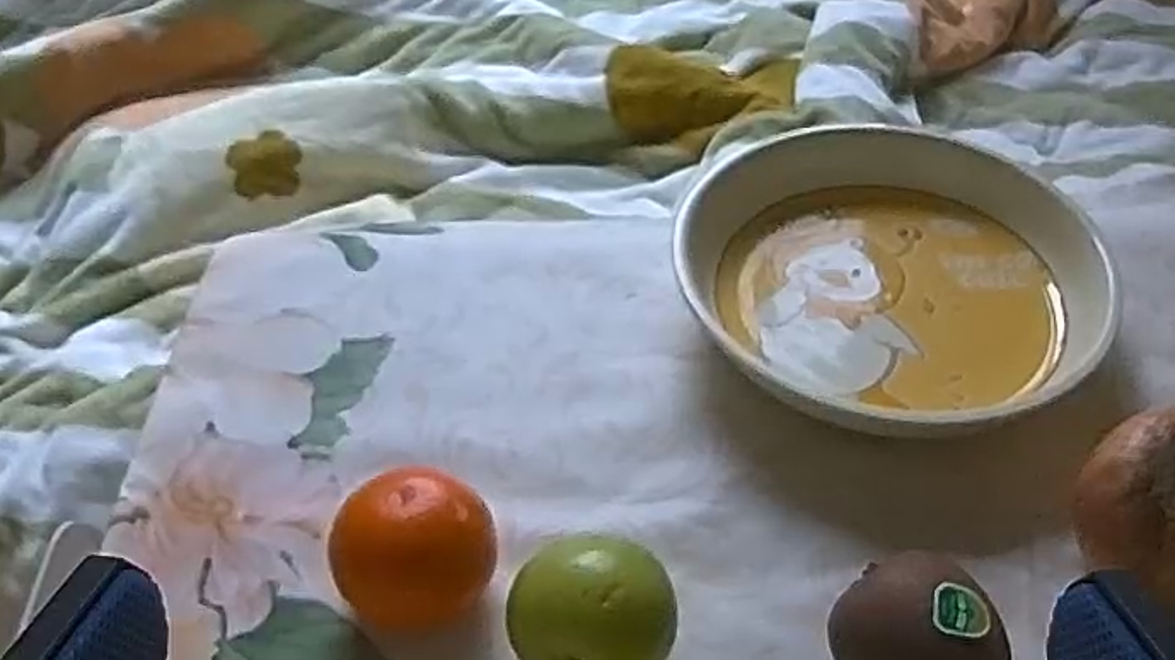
Which is more close to camera, the bowl @ column 879, row 299 or the kiwi @ column 918, row 638? -> kiwi
Grasp planning: width of the orange @ column 415, row 538 in meters? Just the number. -> 0.057
depth of the orange @ column 415, row 538
I need it in meters. Just the number. -> 0.330
